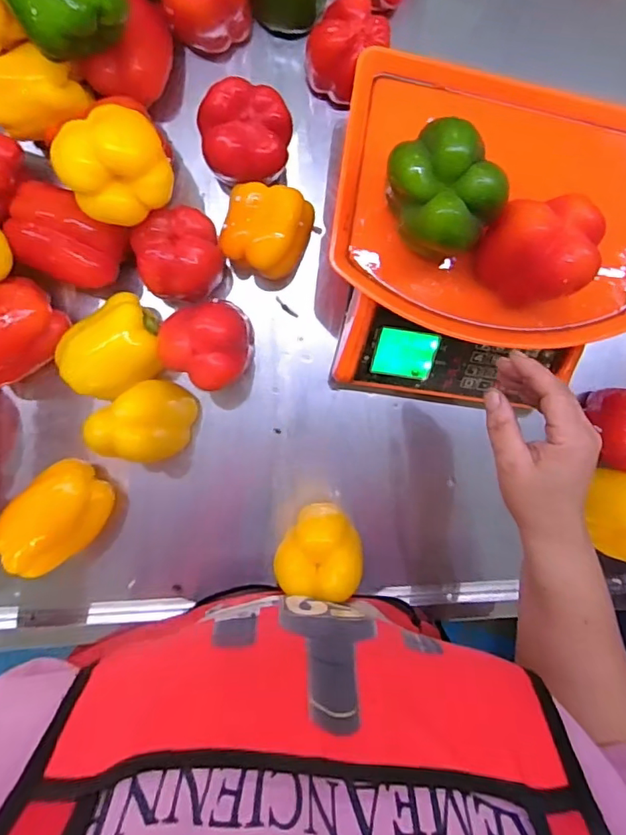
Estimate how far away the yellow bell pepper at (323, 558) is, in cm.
46.6
